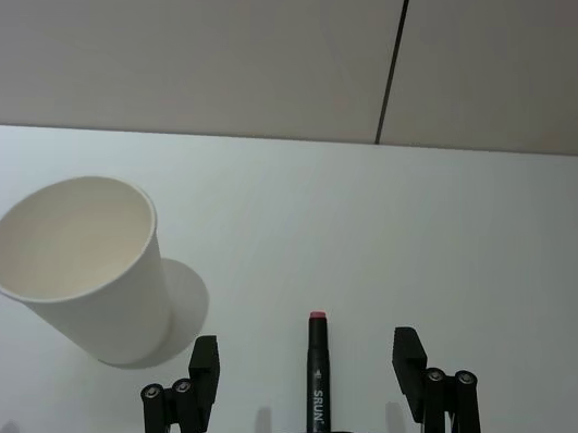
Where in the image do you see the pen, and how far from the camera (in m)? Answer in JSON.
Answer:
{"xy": [317, 383], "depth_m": 0.281}

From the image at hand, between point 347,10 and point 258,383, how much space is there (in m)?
0.301

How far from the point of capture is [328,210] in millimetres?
400

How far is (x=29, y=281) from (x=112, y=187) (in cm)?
7.1

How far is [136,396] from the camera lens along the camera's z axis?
291mm

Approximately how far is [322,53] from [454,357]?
0.907 ft

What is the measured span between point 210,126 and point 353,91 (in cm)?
15.4

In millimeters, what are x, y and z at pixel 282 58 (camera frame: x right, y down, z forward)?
(-6, -144, 390)

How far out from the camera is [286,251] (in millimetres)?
371

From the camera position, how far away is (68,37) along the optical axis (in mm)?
386

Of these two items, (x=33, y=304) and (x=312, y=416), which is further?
(x=312, y=416)

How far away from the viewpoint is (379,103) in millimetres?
422

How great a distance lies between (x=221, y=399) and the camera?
29.1cm

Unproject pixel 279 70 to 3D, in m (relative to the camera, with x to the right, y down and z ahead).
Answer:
(-0.009, -0.137, 0.400)

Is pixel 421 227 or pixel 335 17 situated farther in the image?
pixel 421 227

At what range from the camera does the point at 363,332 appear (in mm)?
325

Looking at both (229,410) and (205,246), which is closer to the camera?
(229,410)

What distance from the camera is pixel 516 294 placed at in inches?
13.79
